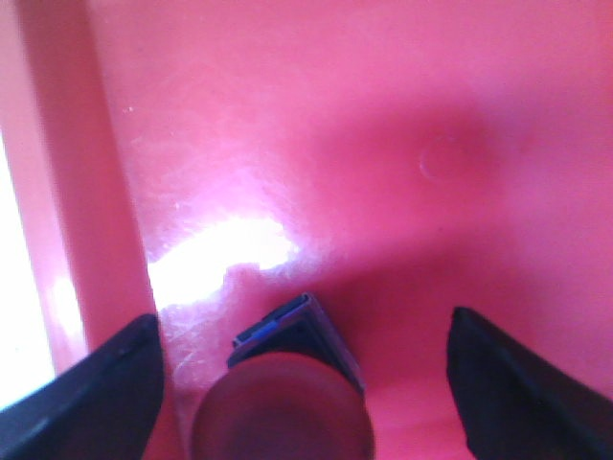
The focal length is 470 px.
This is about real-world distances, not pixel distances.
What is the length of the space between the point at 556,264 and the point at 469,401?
0.298 feet

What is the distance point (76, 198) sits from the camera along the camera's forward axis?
152 mm

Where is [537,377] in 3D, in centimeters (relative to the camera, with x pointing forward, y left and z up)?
(8.2, -4.0, -2.7)

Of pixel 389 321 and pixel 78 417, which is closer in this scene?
pixel 78 417

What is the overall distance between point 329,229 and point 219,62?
2.89 inches

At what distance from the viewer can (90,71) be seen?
16.9 cm

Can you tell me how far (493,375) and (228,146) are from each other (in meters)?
0.119

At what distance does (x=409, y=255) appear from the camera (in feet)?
0.566

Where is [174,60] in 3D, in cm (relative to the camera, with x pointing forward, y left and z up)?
(17.4, 4.7, 5.8)

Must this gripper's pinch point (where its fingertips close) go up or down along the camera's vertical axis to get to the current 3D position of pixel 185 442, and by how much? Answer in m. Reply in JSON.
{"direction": "down", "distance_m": 0.050}

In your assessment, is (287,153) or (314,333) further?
(287,153)

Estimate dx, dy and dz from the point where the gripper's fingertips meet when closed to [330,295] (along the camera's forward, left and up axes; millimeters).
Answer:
(57, -7, 4)

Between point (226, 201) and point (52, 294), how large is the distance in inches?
2.50

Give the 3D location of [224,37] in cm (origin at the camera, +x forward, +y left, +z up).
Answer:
(17.3, 2.9, 6.6)

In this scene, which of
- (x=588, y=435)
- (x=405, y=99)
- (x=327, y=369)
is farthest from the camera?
(x=405, y=99)

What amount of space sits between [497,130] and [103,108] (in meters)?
0.142

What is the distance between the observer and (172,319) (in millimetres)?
175

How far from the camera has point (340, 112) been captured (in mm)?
173

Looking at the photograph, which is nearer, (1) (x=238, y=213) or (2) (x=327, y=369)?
(2) (x=327, y=369)

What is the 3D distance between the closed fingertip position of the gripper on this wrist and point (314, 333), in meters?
0.029

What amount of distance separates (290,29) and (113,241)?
9.8 cm

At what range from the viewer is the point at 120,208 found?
6.66 inches

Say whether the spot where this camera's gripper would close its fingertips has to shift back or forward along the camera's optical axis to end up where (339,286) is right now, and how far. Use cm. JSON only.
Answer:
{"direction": "forward", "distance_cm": 5.7}

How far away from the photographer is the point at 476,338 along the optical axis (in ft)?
0.322

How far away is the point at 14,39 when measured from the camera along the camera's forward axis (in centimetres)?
14.5

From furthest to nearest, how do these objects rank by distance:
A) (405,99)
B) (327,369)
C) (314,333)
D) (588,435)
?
(405,99) → (314,333) → (327,369) → (588,435)

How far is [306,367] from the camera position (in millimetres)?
98
